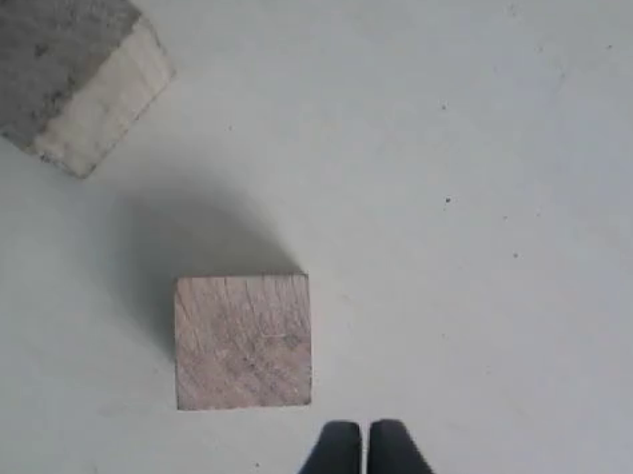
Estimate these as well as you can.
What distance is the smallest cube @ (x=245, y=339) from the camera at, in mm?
185 millimetres
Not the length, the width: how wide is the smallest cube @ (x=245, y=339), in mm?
37 millimetres
